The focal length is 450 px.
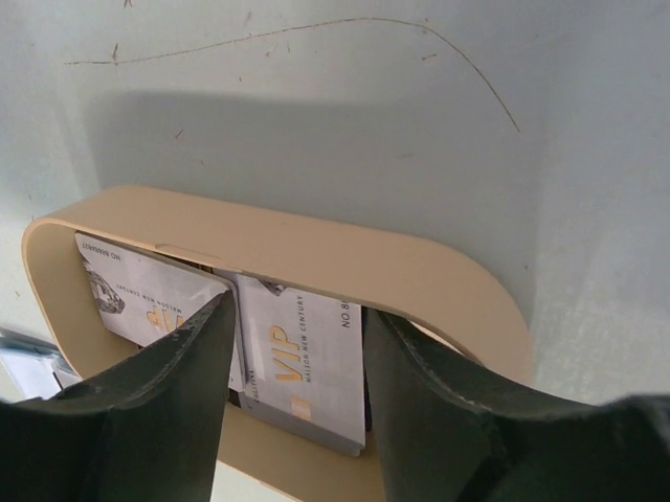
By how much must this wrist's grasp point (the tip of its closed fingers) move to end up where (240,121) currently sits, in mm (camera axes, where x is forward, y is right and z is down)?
(3, -20, -61)

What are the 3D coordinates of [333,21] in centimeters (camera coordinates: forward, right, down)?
(12.4, -0.1, -6.3)

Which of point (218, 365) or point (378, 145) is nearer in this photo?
point (218, 365)

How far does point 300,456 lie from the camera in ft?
0.592

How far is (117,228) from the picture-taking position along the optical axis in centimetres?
14.4

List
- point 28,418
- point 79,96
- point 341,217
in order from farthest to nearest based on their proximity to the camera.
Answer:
point 79,96
point 341,217
point 28,418

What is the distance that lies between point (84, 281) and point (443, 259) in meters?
0.158

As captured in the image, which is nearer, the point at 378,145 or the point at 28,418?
the point at 28,418

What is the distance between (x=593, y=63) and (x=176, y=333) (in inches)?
4.48

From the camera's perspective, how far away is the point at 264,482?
0.172 m

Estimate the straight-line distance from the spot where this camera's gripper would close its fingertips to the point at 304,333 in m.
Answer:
0.012

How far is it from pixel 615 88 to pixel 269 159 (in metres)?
0.099

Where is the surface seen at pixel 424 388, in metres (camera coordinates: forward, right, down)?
(0.077, 0.015, 0.023)

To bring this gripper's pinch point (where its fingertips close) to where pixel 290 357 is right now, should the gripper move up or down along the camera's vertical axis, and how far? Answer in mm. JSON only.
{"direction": "down", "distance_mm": 21}

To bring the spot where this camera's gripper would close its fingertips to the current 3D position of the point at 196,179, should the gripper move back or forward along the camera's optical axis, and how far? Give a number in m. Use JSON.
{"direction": "forward", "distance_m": 0.023}

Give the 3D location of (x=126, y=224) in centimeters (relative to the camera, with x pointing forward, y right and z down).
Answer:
(14.6, -7.0, -0.9)

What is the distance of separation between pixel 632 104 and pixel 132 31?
0.498 feet

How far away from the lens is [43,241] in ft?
0.559

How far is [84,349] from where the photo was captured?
20.3 cm

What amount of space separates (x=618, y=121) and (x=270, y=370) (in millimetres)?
133

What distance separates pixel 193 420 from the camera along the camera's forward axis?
8.8 centimetres

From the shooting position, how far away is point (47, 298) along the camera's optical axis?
185mm

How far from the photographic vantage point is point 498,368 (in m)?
0.117

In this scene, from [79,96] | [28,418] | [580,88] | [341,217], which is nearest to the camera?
[28,418]

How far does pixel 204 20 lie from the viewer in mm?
139

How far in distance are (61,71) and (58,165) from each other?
49mm
